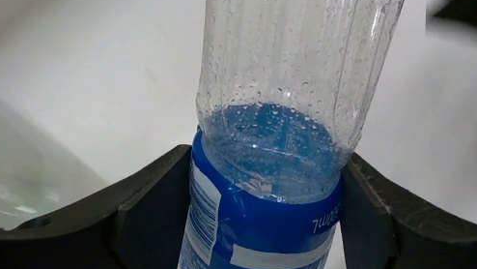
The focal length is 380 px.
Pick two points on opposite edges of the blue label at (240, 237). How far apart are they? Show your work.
True span ≈ 4.9 cm
Opposite edges: (187, 221), (323, 264)
Span in pixels = √((323 − 187)² + (264 − 221)²) = 143 px
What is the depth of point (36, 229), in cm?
6.8
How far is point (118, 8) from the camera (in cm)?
57.6
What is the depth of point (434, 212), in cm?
8.3
